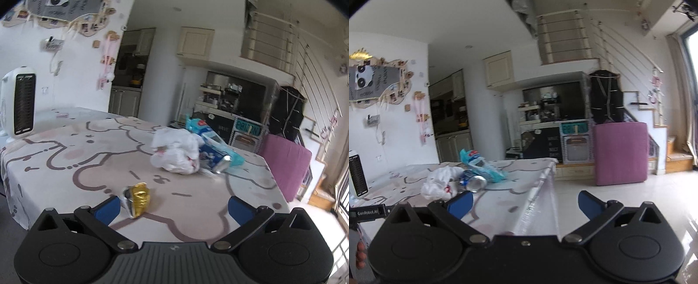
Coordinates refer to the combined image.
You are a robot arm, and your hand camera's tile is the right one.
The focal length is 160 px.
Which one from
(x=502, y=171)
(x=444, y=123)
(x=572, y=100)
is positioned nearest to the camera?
(x=502, y=171)

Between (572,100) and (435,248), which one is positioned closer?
(435,248)

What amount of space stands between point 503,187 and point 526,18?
5.341 ft

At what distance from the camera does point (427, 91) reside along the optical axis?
52.29 inches

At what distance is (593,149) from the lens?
6.199 feet

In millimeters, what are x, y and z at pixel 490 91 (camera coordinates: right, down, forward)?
(-576, -937, 2365)

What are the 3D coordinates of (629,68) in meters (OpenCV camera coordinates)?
(1.317, -1.064, 1.584)

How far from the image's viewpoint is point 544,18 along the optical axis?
174.5 cm

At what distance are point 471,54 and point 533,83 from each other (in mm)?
1041

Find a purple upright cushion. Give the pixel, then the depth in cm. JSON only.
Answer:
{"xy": [620, 153], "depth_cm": 169.9}

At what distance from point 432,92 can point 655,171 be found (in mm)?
4132

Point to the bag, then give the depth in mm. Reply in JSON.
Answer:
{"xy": [440, 183], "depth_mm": 417}

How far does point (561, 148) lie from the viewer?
219.9cm

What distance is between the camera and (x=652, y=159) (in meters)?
1.756

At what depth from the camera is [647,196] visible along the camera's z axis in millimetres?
1382

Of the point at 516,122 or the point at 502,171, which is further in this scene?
the point at 516,122

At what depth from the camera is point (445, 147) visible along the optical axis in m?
2.802

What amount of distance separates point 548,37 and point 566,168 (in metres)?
1.852

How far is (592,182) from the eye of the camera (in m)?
2.007
